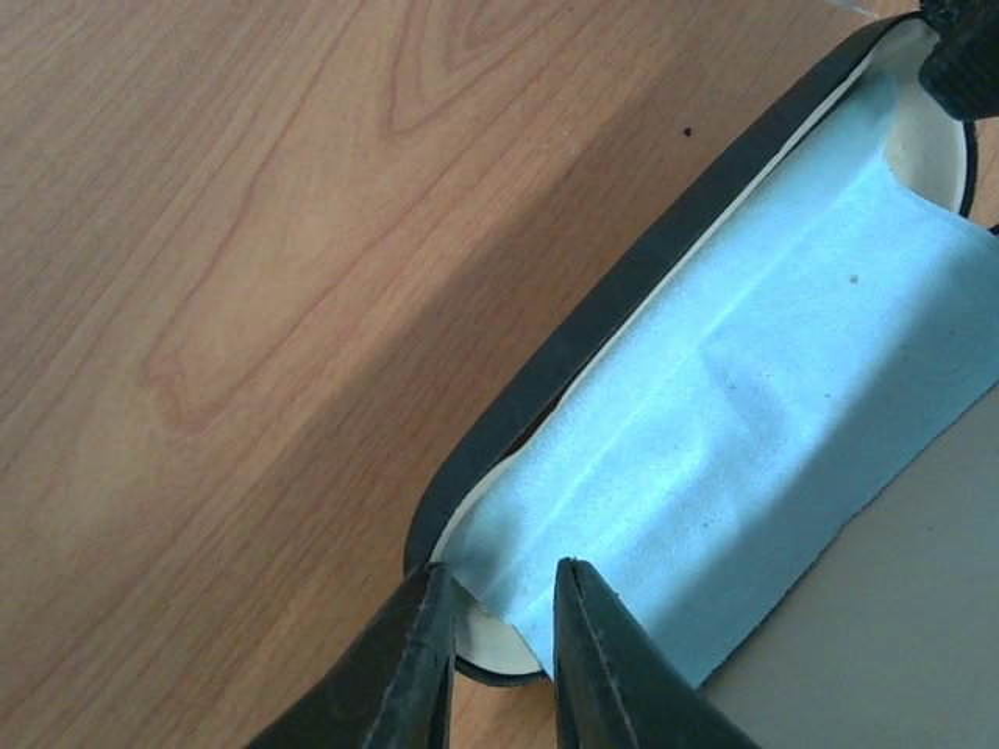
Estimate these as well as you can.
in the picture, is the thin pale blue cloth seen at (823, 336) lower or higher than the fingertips higher
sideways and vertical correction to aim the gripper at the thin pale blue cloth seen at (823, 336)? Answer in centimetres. 7.0 cm to the right, 2.4 cm up
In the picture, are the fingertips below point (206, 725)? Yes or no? no
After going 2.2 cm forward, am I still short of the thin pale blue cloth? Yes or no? yes
